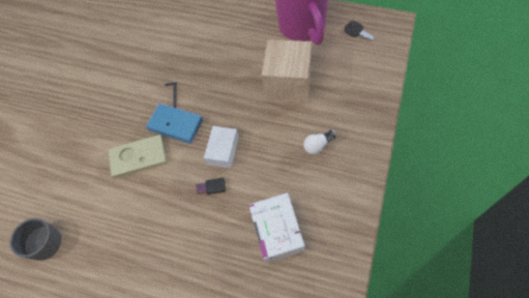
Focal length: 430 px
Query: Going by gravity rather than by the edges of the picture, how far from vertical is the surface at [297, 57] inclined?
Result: roughly 90°
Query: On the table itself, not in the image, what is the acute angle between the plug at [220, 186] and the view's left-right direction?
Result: roughly 7°
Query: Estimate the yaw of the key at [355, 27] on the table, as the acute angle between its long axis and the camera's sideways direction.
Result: roughly 41°
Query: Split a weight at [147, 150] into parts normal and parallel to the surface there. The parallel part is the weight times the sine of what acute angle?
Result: roughly 0°
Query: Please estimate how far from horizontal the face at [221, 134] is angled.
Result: roughly 0°
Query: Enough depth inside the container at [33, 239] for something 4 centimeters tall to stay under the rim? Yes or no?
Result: no
